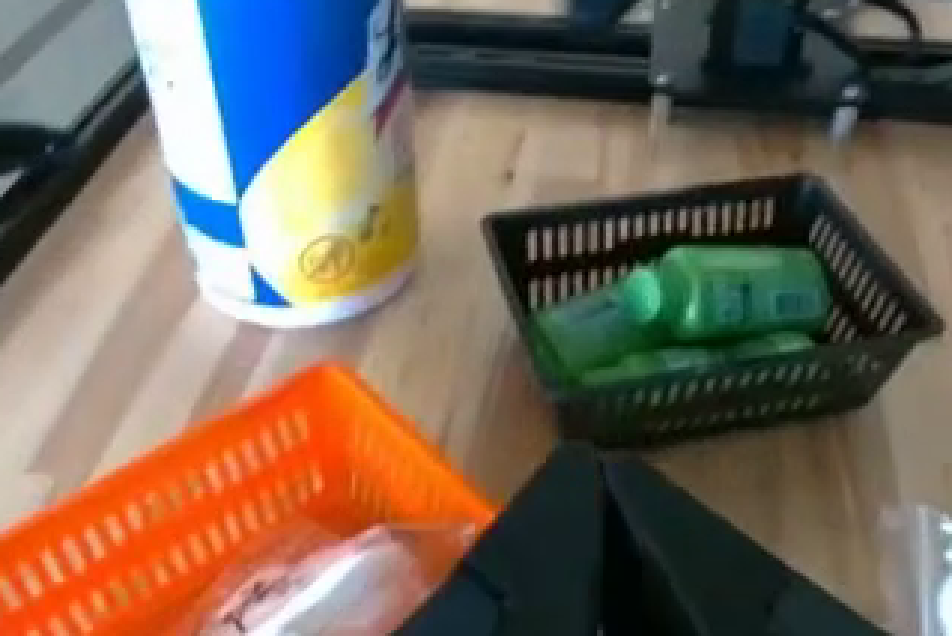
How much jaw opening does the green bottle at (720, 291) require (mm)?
36 mm

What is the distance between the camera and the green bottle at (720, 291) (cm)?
38.4 cm

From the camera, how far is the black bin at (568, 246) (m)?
0.422 m

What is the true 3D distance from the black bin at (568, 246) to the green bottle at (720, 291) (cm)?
7.2 cm

